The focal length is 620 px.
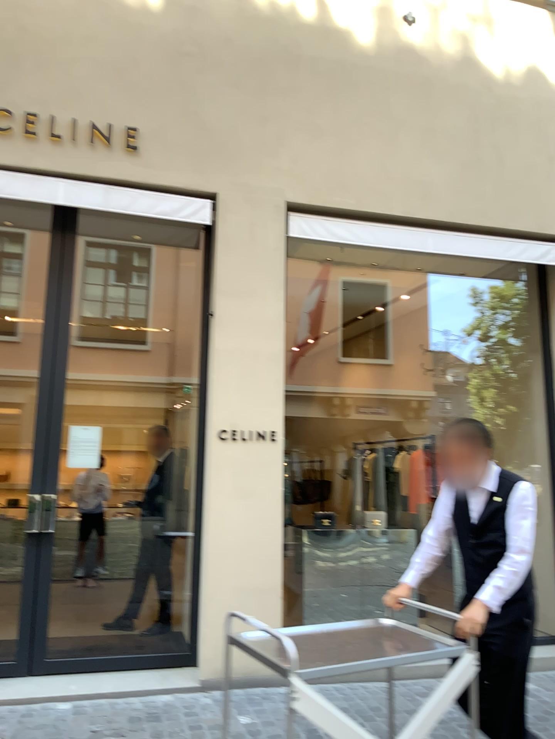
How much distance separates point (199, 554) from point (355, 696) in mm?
1354

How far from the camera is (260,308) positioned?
4637mm

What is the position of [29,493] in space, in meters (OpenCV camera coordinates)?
(-1.72, 0.87, 4.24)

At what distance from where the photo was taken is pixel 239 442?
4430 millimetres

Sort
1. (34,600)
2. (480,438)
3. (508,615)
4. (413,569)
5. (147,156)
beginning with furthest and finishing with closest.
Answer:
(147,156) → (34,600) → (413,569) → (480,438) → (508,615)

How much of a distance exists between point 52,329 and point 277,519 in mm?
2148

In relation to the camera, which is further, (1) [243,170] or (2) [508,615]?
(1) [243,170]

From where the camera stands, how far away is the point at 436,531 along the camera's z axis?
2.92 meters

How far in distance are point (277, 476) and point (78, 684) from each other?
1870mm

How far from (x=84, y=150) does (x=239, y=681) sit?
3954mm

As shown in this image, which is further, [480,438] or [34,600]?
[34,600]

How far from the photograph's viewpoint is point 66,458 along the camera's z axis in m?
4.42

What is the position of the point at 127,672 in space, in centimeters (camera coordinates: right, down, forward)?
(-102, 205, 413)

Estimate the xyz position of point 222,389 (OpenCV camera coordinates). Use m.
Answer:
(-0.41, 0.16, 4.47)

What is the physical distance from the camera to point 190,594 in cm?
424

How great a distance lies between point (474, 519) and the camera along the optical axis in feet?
9.05

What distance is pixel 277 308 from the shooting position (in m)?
4.68

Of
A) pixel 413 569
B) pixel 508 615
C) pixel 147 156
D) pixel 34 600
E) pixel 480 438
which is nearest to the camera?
pixel 508 615

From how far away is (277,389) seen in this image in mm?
4582

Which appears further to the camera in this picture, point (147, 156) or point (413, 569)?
point (147, 156)

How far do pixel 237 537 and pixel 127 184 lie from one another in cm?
265

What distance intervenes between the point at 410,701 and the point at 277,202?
365 cm

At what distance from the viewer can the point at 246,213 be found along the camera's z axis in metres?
4.77
